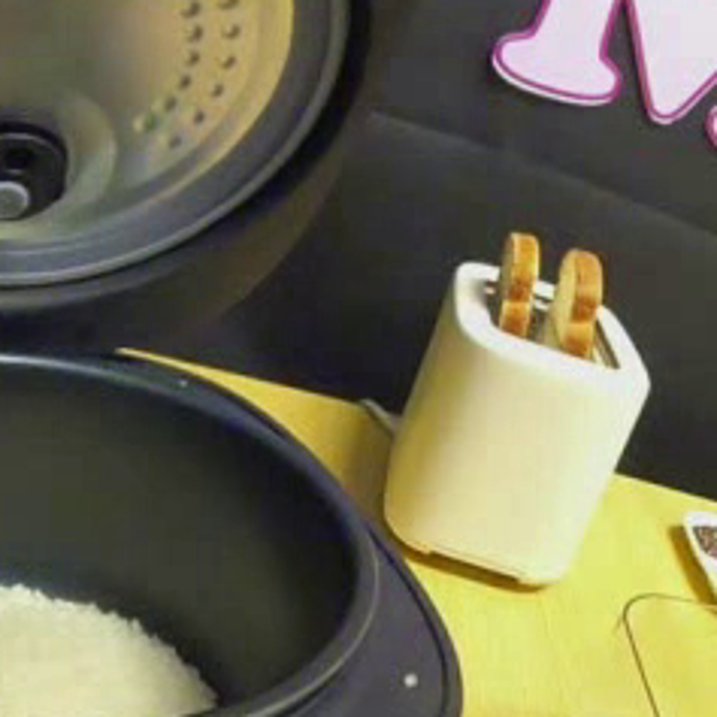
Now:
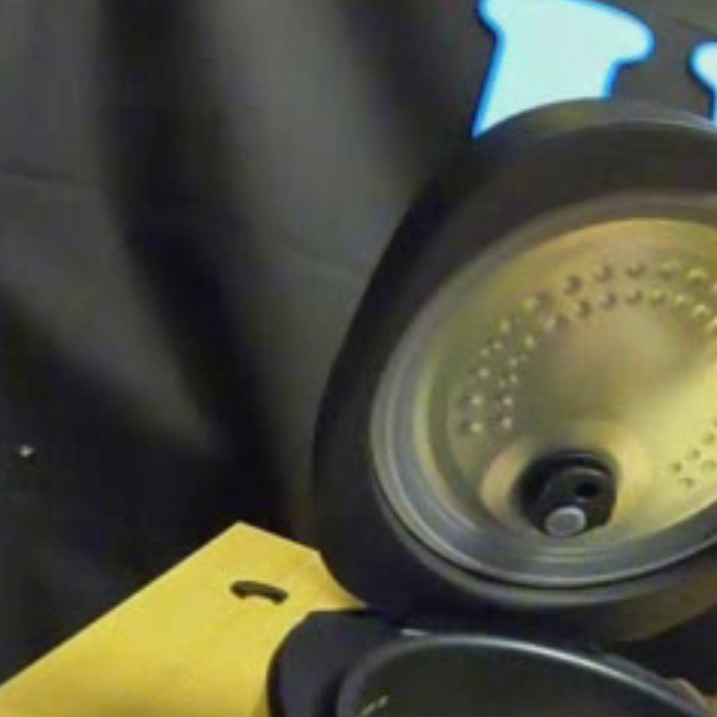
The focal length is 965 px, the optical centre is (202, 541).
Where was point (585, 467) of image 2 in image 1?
[15, 133]
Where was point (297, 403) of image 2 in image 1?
out of view
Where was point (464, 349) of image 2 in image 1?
out of view
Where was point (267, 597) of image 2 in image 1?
out of view
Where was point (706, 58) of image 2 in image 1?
out of view
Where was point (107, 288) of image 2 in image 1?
out of view
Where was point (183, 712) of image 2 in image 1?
out of view
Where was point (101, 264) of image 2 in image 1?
out of view
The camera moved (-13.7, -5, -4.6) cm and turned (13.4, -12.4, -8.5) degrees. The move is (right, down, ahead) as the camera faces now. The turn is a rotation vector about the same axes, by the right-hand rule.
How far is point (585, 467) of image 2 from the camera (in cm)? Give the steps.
Same point in image 1: (15, 133)
Lens distortion: too large to triangulate
Estimated depth ≈ 38.5 cm
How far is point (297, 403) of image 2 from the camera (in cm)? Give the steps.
Same point in image 1: out of view, so can't triangulate
Estimated depth ≈ 91.2 cm
